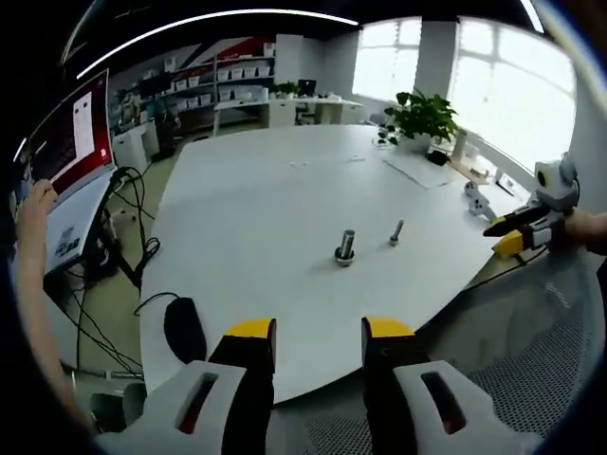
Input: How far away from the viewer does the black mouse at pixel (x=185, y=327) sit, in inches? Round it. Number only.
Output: 9
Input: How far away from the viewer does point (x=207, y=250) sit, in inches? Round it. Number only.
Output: 14
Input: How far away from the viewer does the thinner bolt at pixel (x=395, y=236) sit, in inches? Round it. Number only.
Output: 15
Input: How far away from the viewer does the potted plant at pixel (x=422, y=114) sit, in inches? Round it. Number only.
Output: 31
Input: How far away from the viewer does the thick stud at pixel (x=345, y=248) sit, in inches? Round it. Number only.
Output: 13
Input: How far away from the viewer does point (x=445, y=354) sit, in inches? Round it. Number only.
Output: 9
